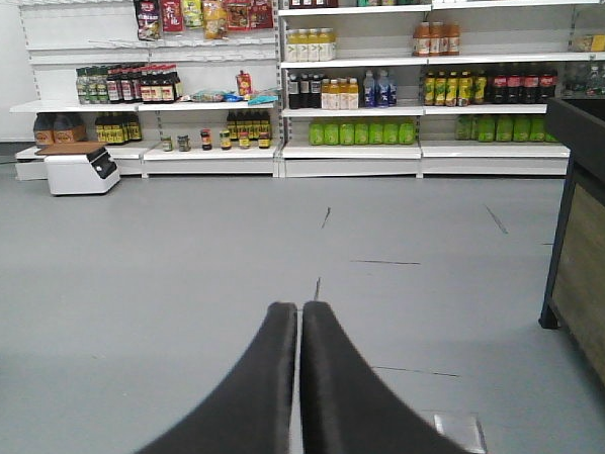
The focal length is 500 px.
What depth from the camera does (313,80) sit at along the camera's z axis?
3.205m

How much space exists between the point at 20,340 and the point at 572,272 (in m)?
1.784

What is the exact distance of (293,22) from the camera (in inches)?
129.31

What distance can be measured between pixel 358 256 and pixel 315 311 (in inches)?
84.02

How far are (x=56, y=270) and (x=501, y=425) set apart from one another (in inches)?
72.38

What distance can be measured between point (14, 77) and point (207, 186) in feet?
5.978

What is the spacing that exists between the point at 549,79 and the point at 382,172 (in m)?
1.129

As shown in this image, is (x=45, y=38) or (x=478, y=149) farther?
(x=45, y=38)

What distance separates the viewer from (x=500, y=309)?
181.3cm

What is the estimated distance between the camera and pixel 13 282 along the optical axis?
2.113m

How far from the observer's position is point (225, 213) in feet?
9.007

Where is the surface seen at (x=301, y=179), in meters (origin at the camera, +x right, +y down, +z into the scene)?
(-0.005, -0.308, 3.248)

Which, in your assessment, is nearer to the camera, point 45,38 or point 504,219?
point 504,219

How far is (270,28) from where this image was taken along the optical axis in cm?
331.7

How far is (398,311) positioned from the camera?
5.948 feet

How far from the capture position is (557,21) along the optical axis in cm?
310.3

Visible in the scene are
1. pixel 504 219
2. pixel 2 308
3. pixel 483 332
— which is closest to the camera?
pixel 483 332

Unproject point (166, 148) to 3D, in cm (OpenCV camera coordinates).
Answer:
(-93.9, -54.4, 344.0)

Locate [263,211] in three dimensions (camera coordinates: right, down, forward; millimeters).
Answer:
(-217, -83, 2759)

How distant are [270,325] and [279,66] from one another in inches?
126.41

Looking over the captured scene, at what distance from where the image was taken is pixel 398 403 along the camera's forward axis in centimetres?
7.6

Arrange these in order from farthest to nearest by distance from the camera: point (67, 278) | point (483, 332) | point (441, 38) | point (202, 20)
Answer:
point (202, 20) → point (441, 38) → point (67, 278) → point (483, 332)

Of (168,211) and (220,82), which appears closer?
(168,211)
